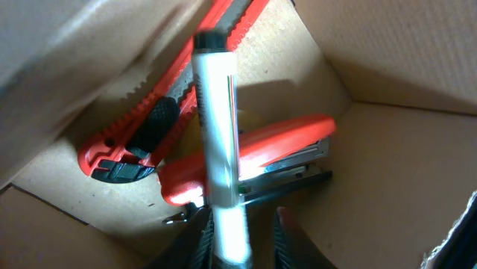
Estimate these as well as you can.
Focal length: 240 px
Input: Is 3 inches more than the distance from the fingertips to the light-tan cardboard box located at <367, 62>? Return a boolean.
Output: False
